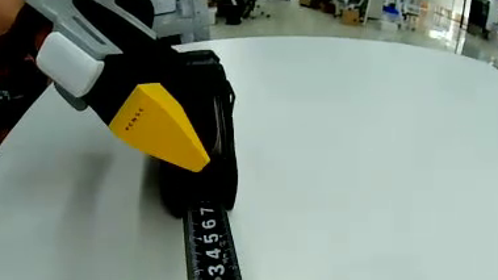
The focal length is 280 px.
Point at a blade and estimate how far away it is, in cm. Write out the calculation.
Location: (212, 256)
Opposite edges: (189, 273), (238, 266)
Apparent size = sqrt((238 - 189)^2 + (273 - 266)^2) = 49 px
Physical size: about 2.3 cm
Distance = focal length * physical size / apparent size = 280 * 2.3 / 49 = 13.1 cm
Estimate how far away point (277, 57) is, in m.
0.405
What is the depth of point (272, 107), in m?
0.282
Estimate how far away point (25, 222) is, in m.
0.177
